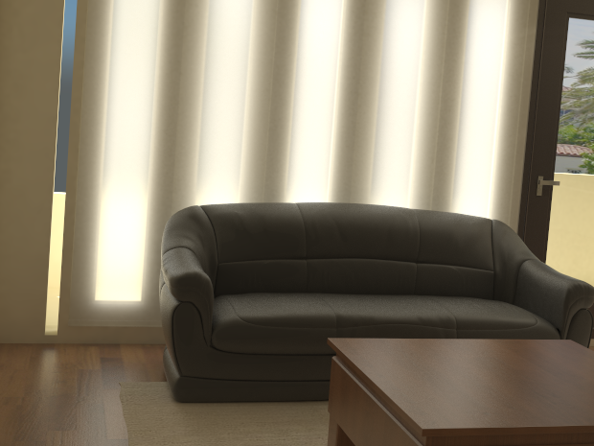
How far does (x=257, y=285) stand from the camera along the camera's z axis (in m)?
4.76

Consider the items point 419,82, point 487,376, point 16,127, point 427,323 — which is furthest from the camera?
point 419,82

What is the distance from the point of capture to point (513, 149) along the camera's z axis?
5.54m

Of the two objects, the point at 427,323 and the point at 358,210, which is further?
the point at 358,210

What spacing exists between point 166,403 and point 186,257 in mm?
741

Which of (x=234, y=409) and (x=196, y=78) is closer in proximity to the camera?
(x=234, y=409)

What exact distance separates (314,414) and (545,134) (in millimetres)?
2629

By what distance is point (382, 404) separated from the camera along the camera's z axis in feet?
10.3

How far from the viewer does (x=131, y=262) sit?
501 cm

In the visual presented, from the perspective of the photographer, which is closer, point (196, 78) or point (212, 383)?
point (212, 383)

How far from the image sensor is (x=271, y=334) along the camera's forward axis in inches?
165

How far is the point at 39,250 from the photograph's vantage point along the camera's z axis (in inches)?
193

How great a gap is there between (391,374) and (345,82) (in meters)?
2.40

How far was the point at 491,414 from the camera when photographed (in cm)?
289

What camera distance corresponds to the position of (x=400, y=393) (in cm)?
304

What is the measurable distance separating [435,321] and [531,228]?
5.25 feet

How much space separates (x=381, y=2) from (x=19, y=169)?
93.5 inches

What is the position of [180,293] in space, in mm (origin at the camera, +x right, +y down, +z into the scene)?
(-553, 331, 4066)

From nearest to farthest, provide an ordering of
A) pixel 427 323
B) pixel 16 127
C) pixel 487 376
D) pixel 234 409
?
pixel 487 376 → pixel 234 409 → pixel 427 323 → pixel 16 127

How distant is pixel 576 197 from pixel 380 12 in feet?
6.17

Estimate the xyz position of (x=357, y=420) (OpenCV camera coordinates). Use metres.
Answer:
(0.24, 0.76, 3.36)

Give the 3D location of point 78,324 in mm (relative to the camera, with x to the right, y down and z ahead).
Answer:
(-1274, 588, 4991)

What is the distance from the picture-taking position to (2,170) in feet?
15.7
